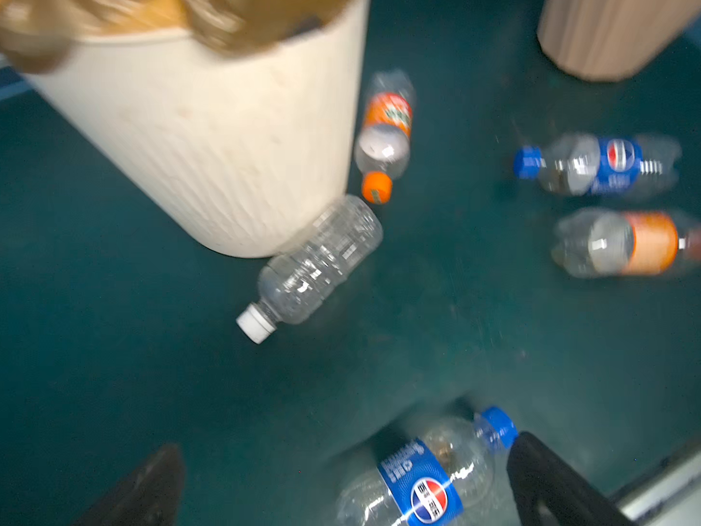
Input: Is the white cap located at (255, 325)'s pixel column index in the image higher than the blue-capped bottle located at (586, 164)'s?
Output: No.
Input: Would shifting the gripper slightly rightward, as seen by the camera, bring it nearer to the blue-capped bottle located at (586, 164)?
Output: Yes.
Input: From the wrist camera's view, which side of the white cap located at (255, 325) faces away from the gripper: right or left?
Output: Left.
